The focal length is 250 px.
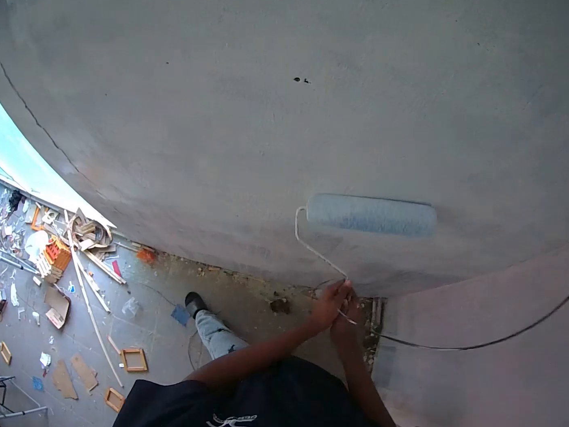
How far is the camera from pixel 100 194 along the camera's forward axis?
741 millimetres

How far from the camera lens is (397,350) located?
113.6 centimetres

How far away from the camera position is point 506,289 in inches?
19.47

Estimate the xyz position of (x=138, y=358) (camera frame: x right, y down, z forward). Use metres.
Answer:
(-0.872, 0.843, 1.090)

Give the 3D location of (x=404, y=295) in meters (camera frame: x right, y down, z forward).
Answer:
(0.643, 0.441, 1.179)

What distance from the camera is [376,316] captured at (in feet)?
4.70

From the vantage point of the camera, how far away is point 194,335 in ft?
4.07

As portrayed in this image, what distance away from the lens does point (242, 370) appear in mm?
429

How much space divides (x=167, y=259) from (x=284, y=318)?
30.93 inches

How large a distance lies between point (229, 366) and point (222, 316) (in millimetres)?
915

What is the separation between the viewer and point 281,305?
1370mm

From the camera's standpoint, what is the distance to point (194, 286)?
1.36 metres

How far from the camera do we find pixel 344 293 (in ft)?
1.58

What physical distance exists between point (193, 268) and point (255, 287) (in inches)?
15.71

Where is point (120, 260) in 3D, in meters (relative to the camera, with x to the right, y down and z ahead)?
(-1.049, 0.295, 1.321)
